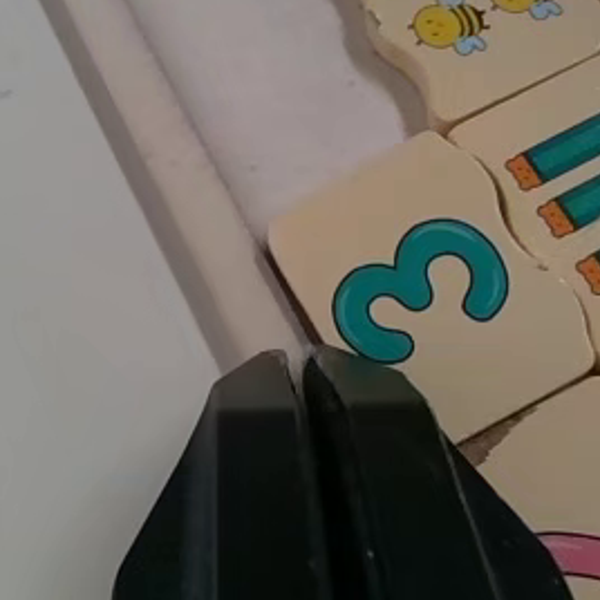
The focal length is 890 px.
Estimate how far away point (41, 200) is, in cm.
12.2
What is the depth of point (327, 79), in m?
0.123
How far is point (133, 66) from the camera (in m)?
0.127
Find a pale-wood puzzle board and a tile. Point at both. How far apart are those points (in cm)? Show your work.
Pale-wood puzzle board: pixel (242, 86), depth: about 12.4 cm
Tile: pixel (486, 332), depth: about 10.8 cm
Gap in the image plane: about 4.4 cm
Depth gap = 12.4 - 10.8 = 1.6 cm
Total distance = sqrt(gap in the image plane^2 + depth gap^2) = sqrt(4.4^2 + 1.6^2) = 4.7 cm
